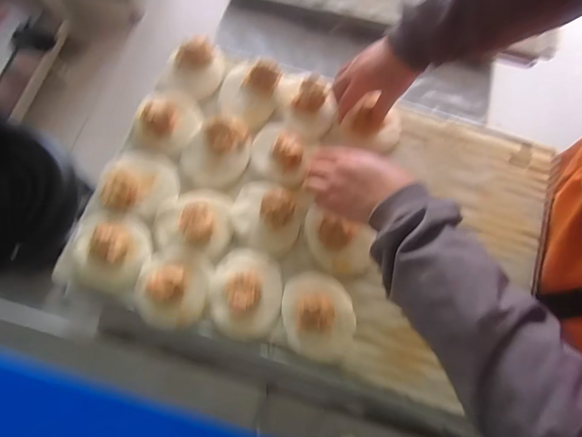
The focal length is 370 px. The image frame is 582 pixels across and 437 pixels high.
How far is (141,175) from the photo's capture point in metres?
0.514

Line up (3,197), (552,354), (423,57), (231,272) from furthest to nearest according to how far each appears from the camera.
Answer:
(3,197) → (231,272) → (423,57) → (552,354)

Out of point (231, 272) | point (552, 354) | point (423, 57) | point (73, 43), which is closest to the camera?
point (552, 354)

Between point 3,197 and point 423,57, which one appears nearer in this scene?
point 423,57

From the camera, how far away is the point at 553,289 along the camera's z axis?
0.453m

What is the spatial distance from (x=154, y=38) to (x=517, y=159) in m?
1.778

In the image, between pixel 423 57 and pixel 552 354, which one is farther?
pixel 423 57

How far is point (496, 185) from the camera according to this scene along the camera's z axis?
0.501m

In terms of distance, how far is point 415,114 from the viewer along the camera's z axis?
1.792 ft

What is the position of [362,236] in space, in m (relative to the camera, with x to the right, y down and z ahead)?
(0.095, 0.023, 0.476)

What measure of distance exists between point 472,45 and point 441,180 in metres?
0.178

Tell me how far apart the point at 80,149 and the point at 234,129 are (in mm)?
1519

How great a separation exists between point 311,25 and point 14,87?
132.0cm

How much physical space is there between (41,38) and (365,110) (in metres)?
1.616

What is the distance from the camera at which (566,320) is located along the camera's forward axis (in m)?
0.438

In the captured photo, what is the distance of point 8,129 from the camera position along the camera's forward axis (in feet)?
2.811

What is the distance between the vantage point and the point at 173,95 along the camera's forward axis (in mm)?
560

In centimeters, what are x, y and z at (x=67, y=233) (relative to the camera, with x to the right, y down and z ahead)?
(-50.2, 3.3, 85.3)

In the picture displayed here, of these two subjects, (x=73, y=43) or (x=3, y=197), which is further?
(x=73, y=43)

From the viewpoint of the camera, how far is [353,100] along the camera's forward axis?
19.18 inches

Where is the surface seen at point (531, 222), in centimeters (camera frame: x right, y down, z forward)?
(32.9, 0.5, 48.4)

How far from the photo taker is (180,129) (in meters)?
0.536

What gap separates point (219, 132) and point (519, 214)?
42.8cm
